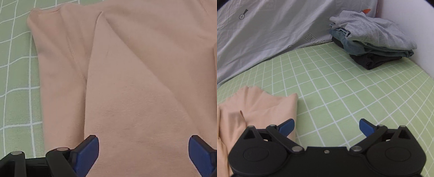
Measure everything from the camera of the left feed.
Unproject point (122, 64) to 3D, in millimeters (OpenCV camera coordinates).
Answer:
(14, -25, 223)

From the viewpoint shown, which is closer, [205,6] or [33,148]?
[33,148]

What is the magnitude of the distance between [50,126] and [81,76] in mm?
65

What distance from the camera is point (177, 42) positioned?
0.812 feet

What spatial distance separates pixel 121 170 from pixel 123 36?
16.1 centimetres

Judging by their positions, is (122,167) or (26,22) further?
(26,22)

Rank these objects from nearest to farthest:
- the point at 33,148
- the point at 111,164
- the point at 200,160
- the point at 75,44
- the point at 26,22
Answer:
the point at 200,160, the point at 111,164, the point at 33,148, the point at 75,44, the point at 26,22

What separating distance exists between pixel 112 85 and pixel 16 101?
0.426 ft

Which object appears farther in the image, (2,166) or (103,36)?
(103,36)

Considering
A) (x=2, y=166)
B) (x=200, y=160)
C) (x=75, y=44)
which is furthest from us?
(x=75, y=44)

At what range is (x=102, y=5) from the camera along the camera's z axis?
29.8cm

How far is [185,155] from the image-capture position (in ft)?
0.630

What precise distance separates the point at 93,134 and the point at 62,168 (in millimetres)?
115

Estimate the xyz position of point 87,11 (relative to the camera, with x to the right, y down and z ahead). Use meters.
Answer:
(-0.033, -0.109, 0.288)

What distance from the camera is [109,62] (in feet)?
0.748

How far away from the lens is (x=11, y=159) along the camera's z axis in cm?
8.9

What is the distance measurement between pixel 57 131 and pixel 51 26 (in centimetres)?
15.2

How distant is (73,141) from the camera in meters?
0.201

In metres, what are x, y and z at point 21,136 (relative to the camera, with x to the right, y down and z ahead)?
(-0.104, 0.056, 0.230)

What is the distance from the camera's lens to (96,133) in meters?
0.198

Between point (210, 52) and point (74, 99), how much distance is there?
175 mm

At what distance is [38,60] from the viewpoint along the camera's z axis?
0.263 m

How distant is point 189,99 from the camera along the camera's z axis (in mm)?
214
